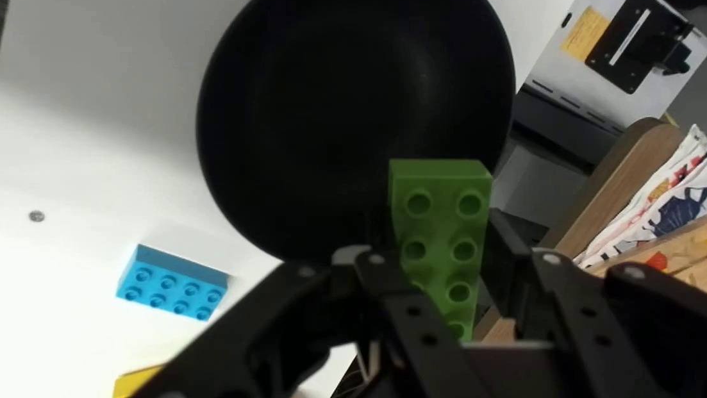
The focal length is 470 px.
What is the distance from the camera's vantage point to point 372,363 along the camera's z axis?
0.101m

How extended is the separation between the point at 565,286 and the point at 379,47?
21.2 cm

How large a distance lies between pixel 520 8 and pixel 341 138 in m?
0.145

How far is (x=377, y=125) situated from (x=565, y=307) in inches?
8.89

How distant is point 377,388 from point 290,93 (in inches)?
8.95

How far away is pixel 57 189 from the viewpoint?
0.283 meters

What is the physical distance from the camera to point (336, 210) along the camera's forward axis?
0.311 metres

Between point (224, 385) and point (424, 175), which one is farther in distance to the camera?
point (424, 175)

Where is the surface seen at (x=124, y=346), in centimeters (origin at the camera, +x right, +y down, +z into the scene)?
(-17.1, 11.0, 34.7)

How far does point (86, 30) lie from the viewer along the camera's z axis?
250 millimetres

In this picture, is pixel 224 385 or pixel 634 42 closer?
pixel 224 385

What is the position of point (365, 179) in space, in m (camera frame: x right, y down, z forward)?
(0.008, -0.013, 0.319)

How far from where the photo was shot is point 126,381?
35.3 centimetres

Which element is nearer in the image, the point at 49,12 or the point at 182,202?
the point at 49,12

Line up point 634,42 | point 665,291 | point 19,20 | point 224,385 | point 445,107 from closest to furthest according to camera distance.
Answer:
point 224,385
point 665,291
point 19,20
point 445,107
point 634,42

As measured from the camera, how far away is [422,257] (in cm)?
16.6

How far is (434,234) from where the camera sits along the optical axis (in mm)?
164

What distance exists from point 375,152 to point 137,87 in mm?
150

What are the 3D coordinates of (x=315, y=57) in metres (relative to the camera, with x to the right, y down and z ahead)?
(-0.023, -0.083, 0.280)

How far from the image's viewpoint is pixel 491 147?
0.295m

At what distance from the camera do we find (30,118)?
0.261 metres

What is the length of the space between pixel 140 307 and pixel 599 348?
0.324 m

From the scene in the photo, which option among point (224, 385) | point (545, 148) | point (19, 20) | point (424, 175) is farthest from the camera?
point (545, 148)
